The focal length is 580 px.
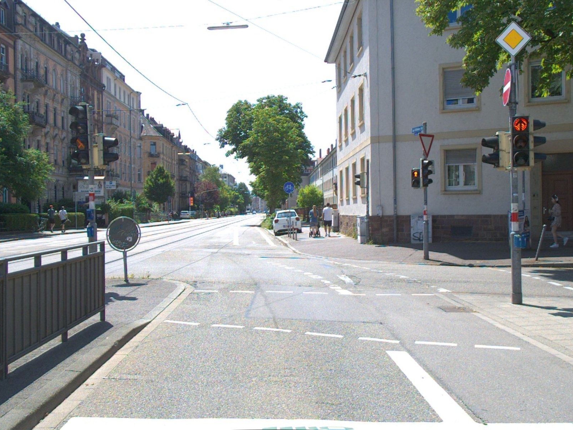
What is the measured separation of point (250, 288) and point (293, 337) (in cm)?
415

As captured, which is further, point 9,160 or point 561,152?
point 9,160

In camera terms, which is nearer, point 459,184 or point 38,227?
point 459,184

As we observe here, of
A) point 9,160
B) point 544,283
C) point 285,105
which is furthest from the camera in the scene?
point 285,105

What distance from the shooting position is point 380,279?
43.4ft

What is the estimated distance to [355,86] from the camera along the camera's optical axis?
27125 mm

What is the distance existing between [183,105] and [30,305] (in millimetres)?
19718

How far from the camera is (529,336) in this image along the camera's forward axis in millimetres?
7431

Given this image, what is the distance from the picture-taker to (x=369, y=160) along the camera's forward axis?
23.6 metres

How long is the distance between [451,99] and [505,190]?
155 inches

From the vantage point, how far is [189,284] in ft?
38.9

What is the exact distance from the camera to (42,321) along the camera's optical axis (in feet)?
18.1

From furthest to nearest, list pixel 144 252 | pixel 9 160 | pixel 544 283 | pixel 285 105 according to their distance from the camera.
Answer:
pixel 285 105 > pixel 9 160 > pixel 144 252 > pixel 544 283

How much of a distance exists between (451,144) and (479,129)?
1.16 metres

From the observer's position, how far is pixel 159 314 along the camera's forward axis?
8574mm

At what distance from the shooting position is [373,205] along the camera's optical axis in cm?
2337

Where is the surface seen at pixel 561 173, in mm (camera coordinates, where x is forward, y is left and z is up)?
(21522, -10155, 1468)

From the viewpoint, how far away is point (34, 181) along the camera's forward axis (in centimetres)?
3637

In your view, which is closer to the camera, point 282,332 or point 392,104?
point 282,332

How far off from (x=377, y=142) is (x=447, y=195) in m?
3.39

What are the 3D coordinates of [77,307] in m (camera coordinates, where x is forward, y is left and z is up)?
(6.46, 2.34, -0.99)

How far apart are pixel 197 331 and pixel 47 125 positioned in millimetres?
54614

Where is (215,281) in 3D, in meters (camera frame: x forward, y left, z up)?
(12.44, 1.53, -1.35)
